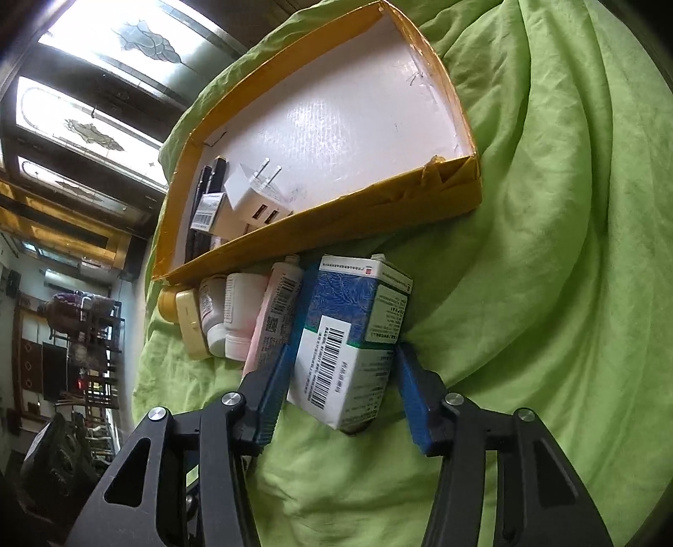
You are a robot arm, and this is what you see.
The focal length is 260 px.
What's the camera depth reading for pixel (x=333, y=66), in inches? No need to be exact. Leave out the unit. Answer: 7
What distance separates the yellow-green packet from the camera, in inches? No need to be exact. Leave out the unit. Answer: not in the image
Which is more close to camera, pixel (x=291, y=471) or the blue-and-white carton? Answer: blue-and-white carton
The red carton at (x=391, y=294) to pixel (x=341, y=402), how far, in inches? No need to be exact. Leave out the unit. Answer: not in view
